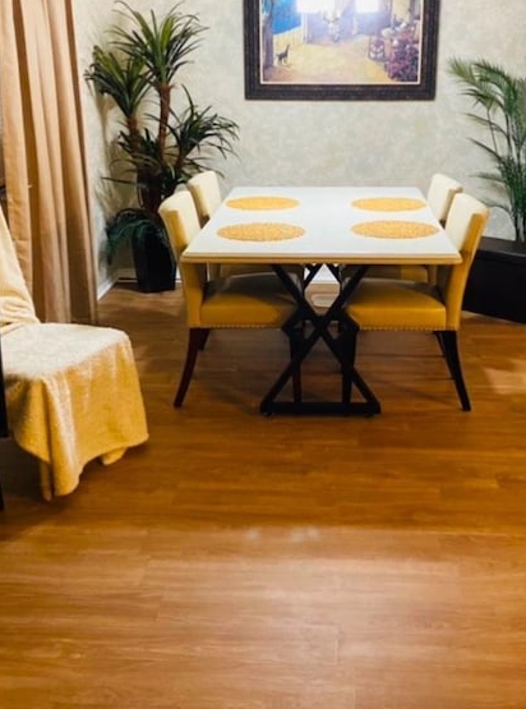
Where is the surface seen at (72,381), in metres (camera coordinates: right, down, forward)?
(-0.64, 0.09, 2.68)

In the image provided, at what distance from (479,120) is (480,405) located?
7.32 feet

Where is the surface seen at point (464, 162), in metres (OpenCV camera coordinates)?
(1.28, -1.21, 4.85)

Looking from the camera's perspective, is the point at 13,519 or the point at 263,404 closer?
the point at 13,519

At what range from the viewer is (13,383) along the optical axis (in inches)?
102

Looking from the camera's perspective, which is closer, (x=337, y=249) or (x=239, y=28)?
(x=337, y=249)

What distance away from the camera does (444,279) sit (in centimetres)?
324

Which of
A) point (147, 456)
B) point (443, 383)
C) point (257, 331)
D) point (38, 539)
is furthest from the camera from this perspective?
point (257, 331)

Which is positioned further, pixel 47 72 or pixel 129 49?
pixel 129 49

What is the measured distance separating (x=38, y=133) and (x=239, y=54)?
1717 millimetres

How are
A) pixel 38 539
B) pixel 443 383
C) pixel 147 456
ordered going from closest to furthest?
pixel 38 539 < pixel 147 456 < pixel 443 383

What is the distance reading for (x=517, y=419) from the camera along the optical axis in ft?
10.5

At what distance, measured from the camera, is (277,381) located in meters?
3.39

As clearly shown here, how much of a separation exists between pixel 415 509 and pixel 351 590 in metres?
0.48

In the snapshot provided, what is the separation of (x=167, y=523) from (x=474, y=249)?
1.56 m

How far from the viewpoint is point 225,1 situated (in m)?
4.67

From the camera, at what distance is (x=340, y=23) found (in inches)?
183

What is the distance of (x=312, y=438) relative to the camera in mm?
3111

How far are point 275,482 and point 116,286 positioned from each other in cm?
266

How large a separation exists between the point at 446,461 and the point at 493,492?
0.80ft

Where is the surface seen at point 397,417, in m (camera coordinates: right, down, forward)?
(0.56, 0.26, 3.26)

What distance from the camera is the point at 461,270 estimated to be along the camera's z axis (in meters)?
3.08

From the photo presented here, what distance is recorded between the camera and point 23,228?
351 cm
